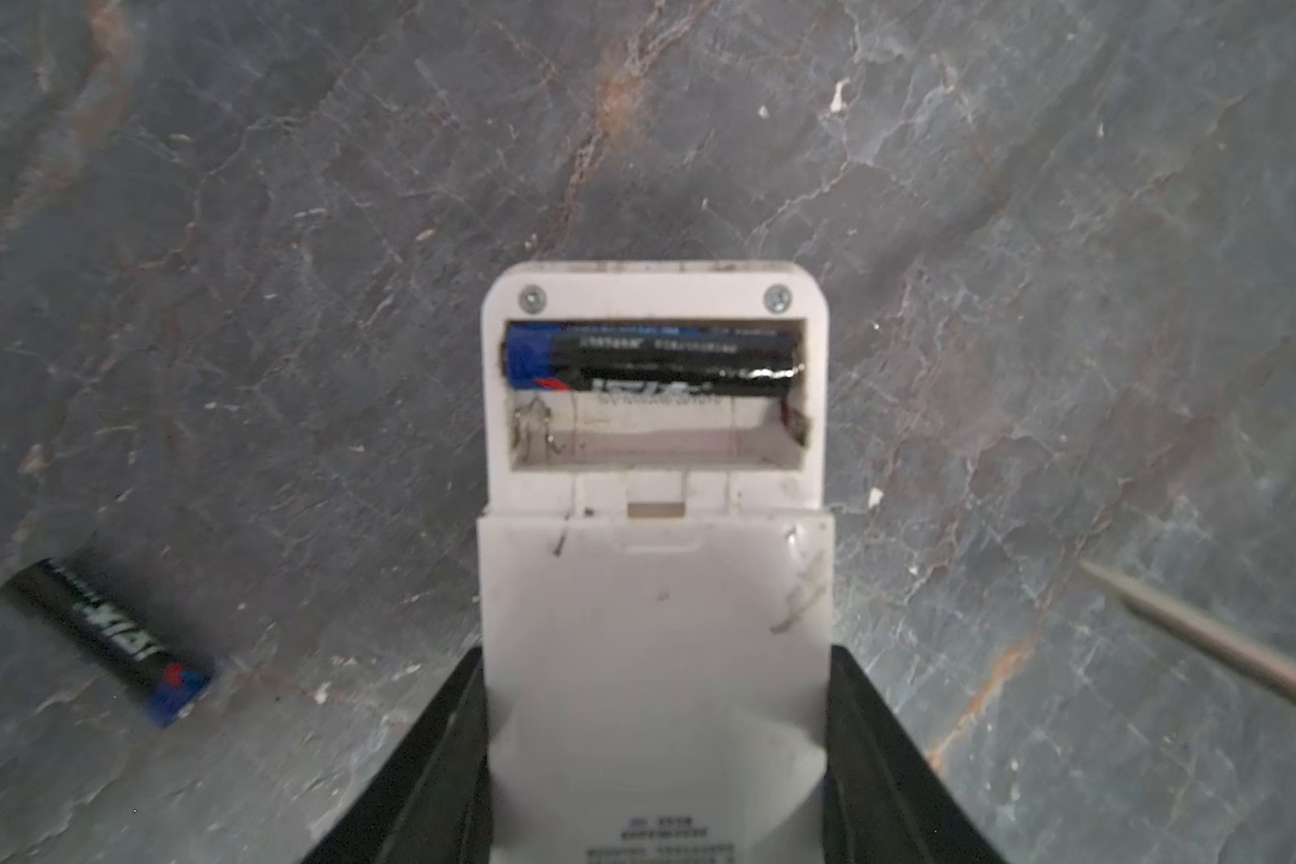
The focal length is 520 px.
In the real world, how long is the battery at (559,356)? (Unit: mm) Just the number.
45
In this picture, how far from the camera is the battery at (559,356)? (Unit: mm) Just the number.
77
